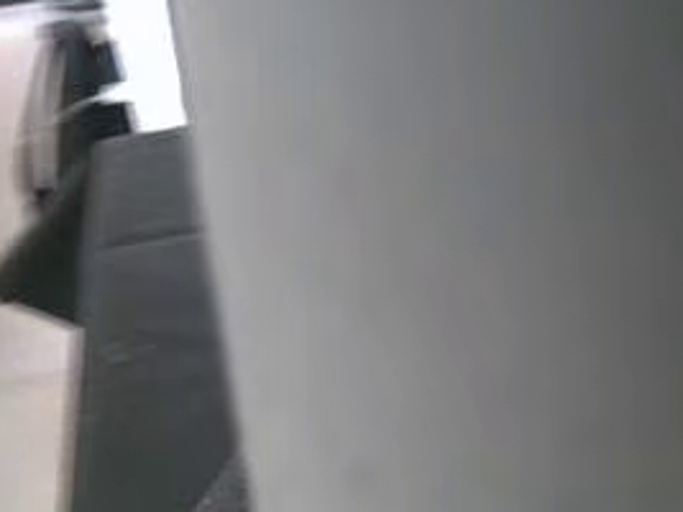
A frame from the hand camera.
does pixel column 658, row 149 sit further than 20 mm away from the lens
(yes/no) Yes.
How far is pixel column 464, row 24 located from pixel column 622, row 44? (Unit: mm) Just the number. 8
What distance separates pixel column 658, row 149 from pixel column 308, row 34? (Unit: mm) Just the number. 20
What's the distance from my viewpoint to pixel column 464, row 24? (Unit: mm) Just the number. 49
